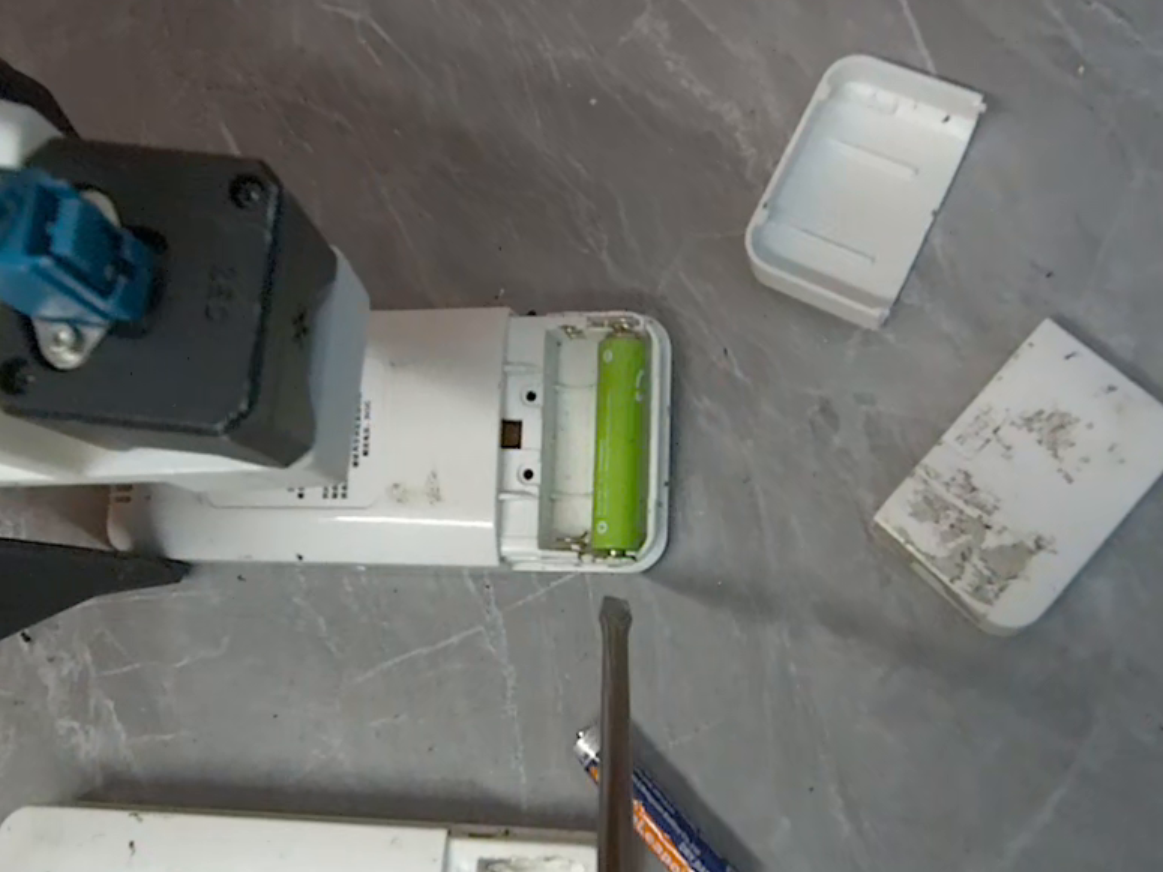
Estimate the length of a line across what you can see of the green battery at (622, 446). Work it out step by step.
Actual size ≈ 4.5 cm
Endpoints: (617, 555), (628, 331)
Size in the image = √((628 - 617)² + (555 - 331)²) = 224 px
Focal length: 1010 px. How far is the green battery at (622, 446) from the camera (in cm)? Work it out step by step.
Distance = focal length × actual size / size in the image = 1010 × 4.5 / 224 = 20.3 cm
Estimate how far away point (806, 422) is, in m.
0.225
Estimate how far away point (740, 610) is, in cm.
21.8
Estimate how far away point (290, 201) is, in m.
0.120
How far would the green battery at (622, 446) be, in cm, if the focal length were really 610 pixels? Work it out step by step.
Distance = focal length × actual size / size in the image = 610 × 4.5 / 224 = 12.3 cm
